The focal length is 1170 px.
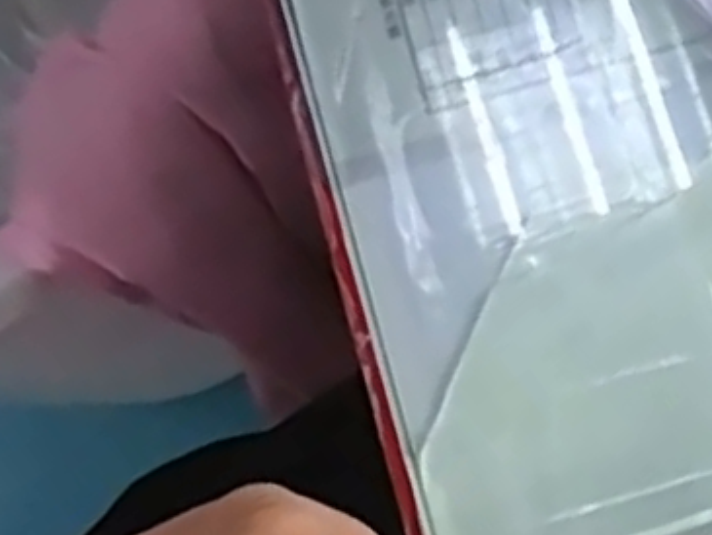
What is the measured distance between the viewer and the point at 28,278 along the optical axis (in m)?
0.517

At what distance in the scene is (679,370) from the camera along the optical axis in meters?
0.269

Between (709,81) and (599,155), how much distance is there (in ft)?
0.109

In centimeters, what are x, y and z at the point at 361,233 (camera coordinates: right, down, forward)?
(0.2, -0.9, 29.7)

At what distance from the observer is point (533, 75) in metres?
0.294

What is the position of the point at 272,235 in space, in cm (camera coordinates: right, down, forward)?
(-3.8, -1.5, 56.9)

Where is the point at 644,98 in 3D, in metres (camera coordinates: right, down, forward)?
(0.072, -0.042, 0.286)

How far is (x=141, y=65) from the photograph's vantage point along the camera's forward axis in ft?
1.741

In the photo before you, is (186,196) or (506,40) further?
(186,196)

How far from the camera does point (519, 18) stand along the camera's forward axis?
0.978 ft

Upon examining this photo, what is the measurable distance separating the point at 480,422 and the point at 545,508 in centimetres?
2.6

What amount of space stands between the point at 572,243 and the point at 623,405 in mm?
42

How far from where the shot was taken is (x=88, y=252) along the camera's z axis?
0.514 metres

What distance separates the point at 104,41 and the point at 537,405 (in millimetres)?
340

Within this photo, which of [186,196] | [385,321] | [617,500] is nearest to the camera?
[617,500]

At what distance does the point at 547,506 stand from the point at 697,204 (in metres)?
0.082

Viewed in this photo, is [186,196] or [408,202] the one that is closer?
[408,202]

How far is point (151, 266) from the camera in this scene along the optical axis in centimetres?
53.3

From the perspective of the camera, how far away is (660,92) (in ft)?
0.935

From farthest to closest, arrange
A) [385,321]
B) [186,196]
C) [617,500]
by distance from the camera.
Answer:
[186,196], [385,321], [617,500]

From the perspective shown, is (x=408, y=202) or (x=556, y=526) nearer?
(x=556, y=526)

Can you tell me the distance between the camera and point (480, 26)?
11.84 inches
